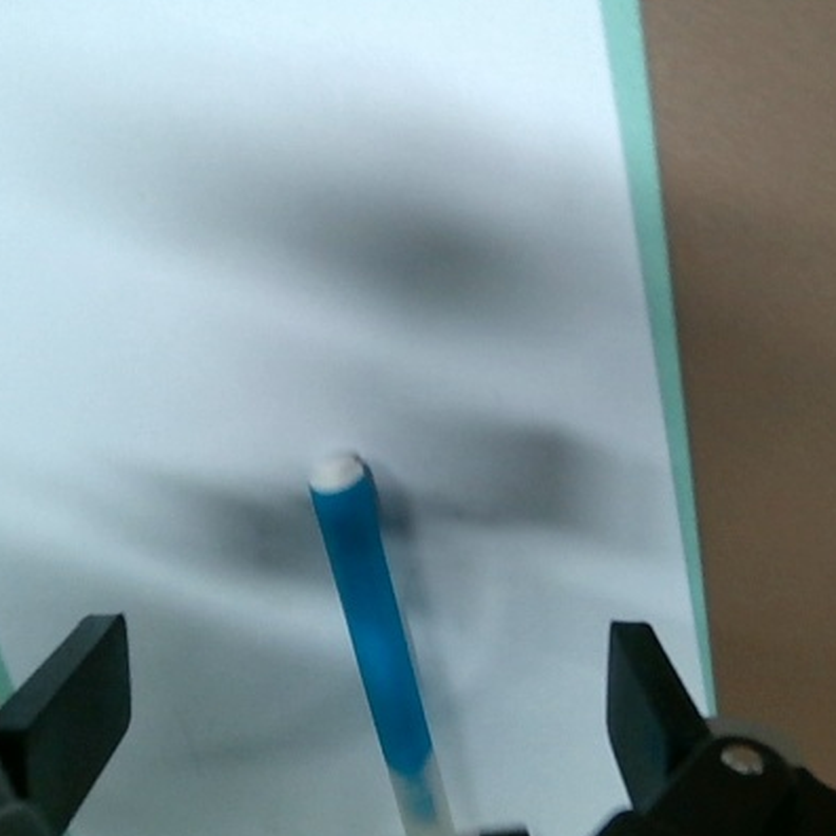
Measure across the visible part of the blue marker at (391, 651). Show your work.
True size: about 1.5 cm
Opposite edges: (358, 660), (409, 647)
Apparent size = sqrt((409 - 358)^2 + (660 - 647)^2) = 53 px
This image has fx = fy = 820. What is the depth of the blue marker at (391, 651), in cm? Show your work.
Depth = focal length * true size / apparent size = 820 * 1.5 / 53 = 23.2 cm
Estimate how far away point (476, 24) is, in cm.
20.1
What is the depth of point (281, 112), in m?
0.208
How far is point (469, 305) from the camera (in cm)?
21.9
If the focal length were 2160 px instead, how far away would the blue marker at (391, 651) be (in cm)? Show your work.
Depth = focal length * true size / apparent size = 2160 * 1.5 / 53 = 61.1 cm
